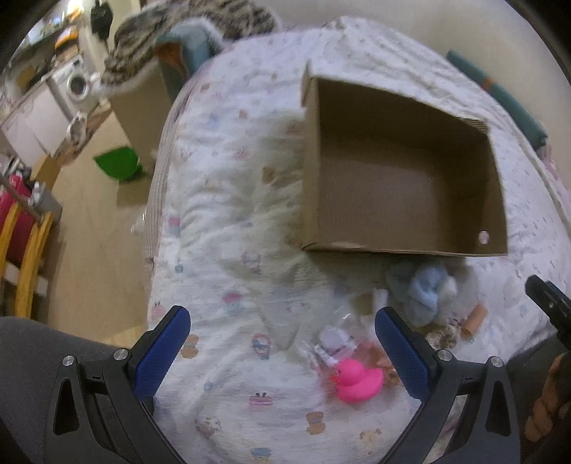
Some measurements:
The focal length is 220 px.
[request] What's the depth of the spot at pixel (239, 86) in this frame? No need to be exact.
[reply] Around 14 in.
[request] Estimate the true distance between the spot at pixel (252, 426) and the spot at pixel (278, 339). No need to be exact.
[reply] I'd say 4 in.
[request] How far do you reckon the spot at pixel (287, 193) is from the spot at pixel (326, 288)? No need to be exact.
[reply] Best guess: 5 in.
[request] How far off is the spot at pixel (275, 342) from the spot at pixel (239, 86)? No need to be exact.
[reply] Looks like 18 in.
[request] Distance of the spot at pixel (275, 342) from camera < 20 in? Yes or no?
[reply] Yes
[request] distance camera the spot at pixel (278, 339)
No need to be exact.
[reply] Close to 8 in.
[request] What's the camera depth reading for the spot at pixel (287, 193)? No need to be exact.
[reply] The spot at pixel (287, 193) sits about 11 in away.
